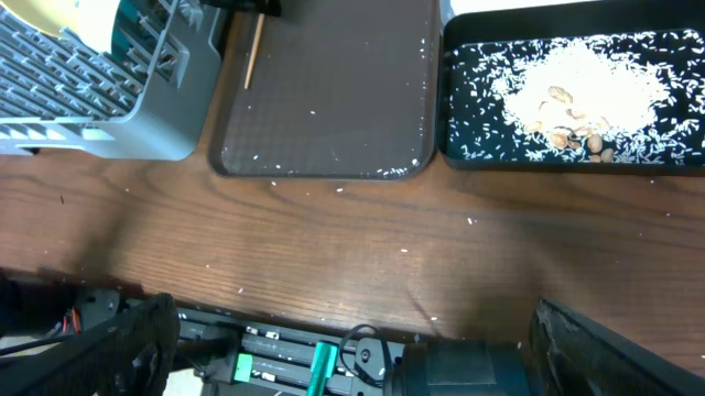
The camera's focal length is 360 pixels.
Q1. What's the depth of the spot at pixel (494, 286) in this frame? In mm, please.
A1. ~341 mm

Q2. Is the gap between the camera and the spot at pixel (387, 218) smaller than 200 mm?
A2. No

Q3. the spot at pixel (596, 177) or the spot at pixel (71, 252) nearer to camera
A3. The spot at pixel (596, 177)

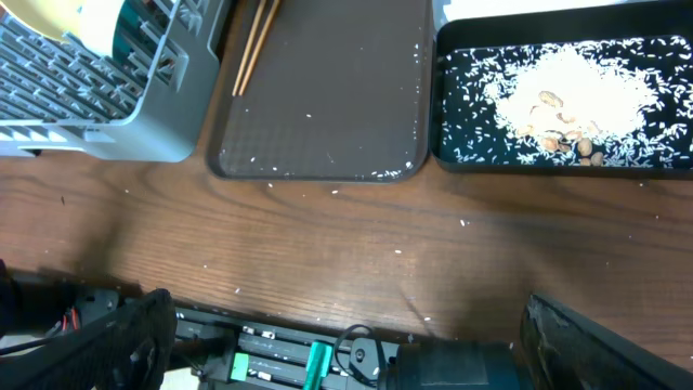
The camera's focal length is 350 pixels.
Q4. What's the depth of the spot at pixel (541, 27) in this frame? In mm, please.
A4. ~395 mm

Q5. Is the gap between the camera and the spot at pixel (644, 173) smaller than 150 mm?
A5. No

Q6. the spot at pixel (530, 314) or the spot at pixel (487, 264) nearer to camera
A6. The spot at pixel (530, 314)

